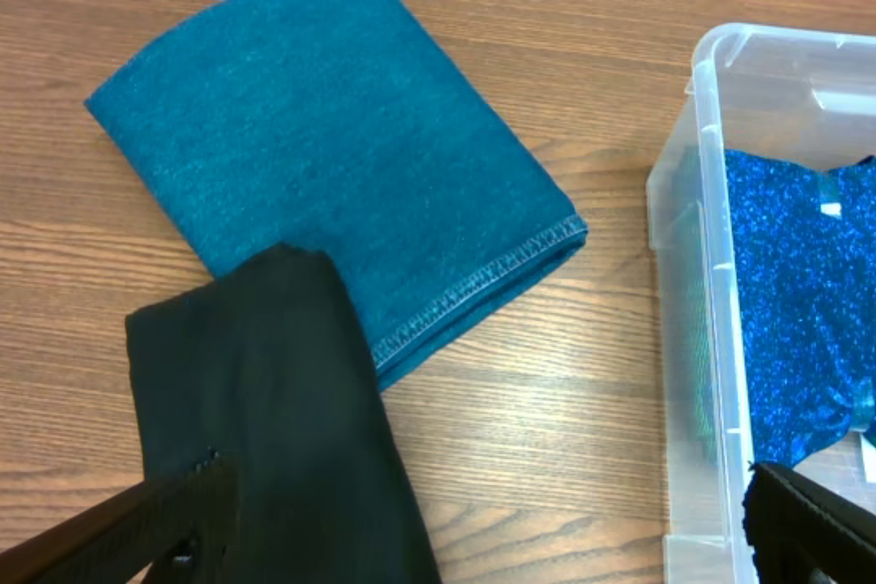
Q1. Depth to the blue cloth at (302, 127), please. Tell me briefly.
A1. Close to 358 mm.

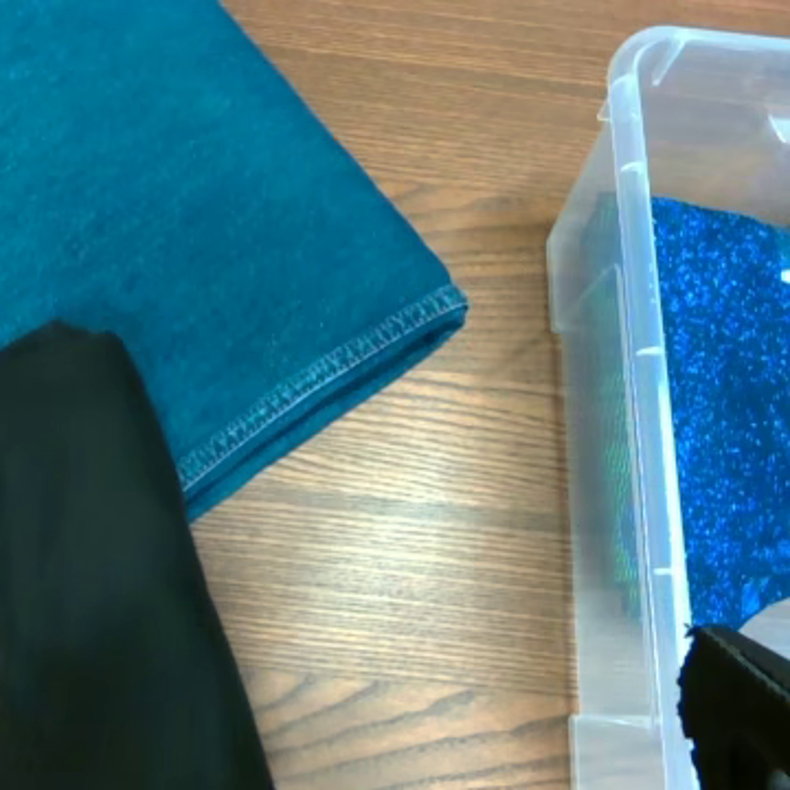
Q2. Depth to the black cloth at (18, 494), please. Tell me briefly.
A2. Close to 293 mm.

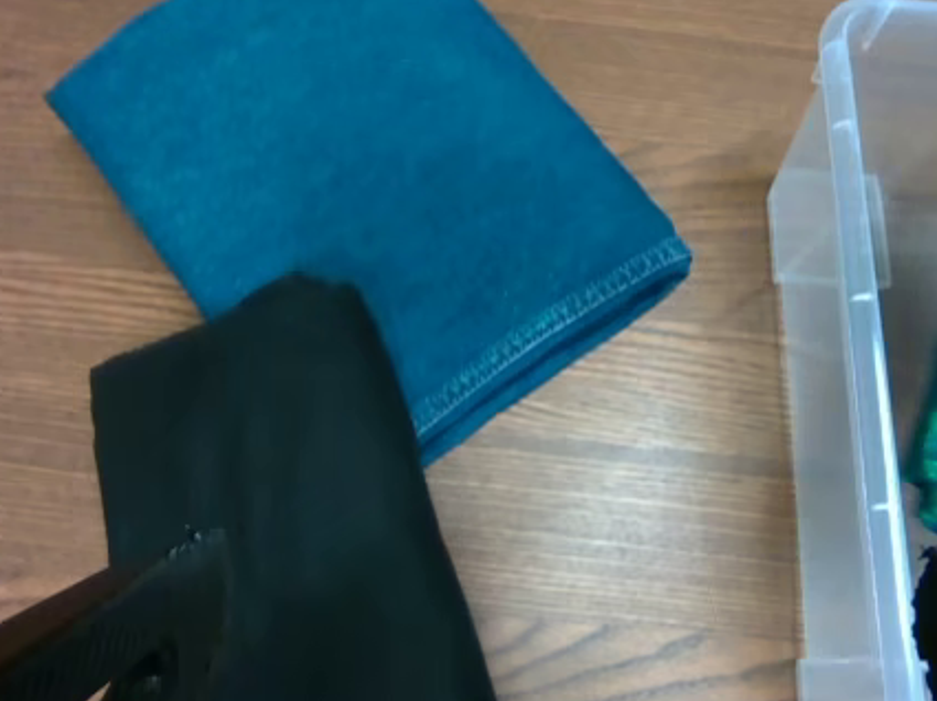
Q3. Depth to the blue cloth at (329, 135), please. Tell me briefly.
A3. Close to 380 mm.

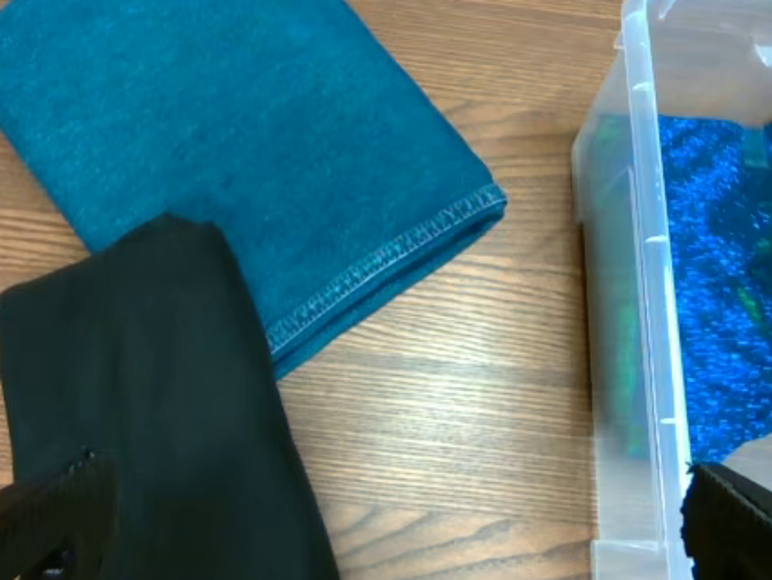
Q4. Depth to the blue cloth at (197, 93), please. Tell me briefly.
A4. Close to 360 mm.

